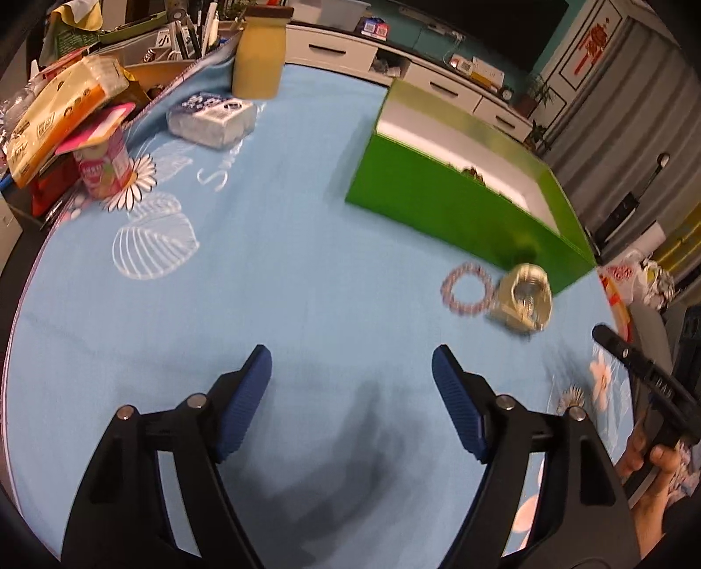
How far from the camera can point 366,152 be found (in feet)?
0.59

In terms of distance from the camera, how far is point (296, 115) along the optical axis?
286mm

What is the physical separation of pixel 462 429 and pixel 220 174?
0.24m

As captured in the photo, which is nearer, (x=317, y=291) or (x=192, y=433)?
(x=192, y=433)

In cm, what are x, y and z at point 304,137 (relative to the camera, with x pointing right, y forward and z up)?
(-5.0, 26.3, 15.3)

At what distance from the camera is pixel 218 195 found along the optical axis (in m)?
0.19

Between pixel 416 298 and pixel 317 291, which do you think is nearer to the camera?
pixel 317 291

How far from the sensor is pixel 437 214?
0.698 ft

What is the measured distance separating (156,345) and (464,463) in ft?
0.69

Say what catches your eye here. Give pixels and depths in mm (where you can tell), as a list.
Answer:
- yellow bottle (259,55): 233 mm
- wrapped packet (213,118): 194 mm
- pink cup (103,162)
- pink bead bracelet (467,291)

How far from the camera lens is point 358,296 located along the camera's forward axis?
0.18m

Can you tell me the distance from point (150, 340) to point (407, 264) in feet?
0.63

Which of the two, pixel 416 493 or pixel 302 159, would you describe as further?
pixel 302 159

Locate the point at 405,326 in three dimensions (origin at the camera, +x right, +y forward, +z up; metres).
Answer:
(0.038, 0.181, -0.034)

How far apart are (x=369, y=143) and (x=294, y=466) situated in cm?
21.0

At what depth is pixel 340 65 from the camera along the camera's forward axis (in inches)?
51.82

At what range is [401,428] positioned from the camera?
14.4 cm

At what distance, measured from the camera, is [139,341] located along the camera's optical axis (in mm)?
121
